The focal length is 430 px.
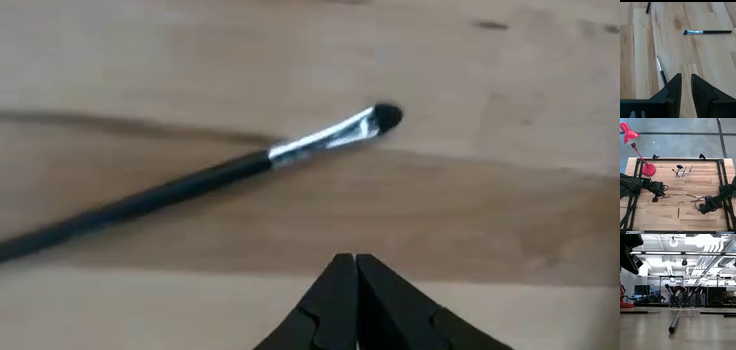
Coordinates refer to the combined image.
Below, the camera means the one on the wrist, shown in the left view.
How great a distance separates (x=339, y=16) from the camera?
0.11 m

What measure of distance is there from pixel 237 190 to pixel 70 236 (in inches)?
1.85

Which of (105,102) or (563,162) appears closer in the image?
(105,102)

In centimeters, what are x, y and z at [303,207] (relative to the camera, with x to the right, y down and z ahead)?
(-0.2, 1.0, 12.7)

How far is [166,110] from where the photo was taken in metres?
0.11

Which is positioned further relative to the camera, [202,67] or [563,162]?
[563,162]

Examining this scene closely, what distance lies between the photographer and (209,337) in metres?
0.14

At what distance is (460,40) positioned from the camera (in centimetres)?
11.9

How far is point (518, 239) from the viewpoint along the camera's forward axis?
14.5 cm

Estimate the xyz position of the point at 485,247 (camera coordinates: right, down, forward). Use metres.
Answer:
(0.060, 0.025, 0.144)

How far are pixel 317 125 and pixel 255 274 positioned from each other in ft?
0.16

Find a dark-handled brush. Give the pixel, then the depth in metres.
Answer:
[156,196], 0.117 metres

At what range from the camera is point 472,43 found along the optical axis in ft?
0.39

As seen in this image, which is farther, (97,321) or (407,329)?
(97,321)

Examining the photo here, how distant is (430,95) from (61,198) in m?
0.10

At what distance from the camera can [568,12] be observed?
0.398ft

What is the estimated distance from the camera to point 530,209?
142mm

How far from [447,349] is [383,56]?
0.08 m
